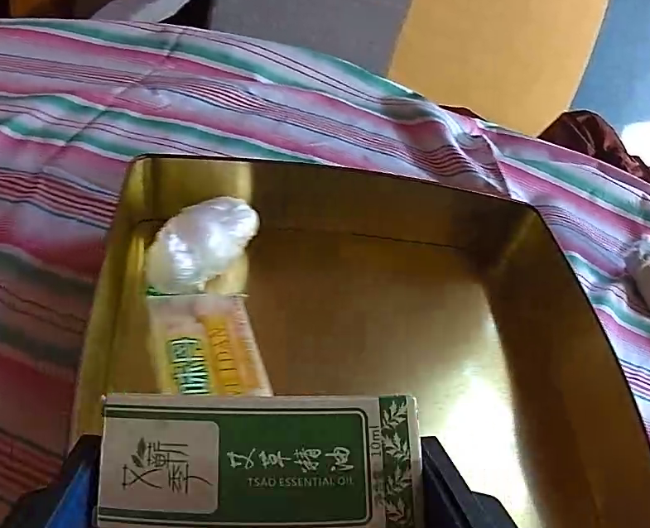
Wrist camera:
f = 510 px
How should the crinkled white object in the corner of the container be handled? It should be grasped gently, as it appears soft and could be crushed or torn.
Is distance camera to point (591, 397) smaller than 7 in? no
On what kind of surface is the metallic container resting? It is resting on a cloth patterned with multicoloured stripes.
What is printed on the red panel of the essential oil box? The panel is green, not red; it bears white Chinese characters and the words "TSAO ESSENTIAL OIL".
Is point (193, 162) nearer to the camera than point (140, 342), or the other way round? point (140, 342)
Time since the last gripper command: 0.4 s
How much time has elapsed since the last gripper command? A total of 0.4 seconds has elapsed since the last gripper command.
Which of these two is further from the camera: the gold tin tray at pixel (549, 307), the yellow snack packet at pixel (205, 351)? the gold tin tray
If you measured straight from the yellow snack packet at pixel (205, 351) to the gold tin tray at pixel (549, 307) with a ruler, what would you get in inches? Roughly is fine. 9 in
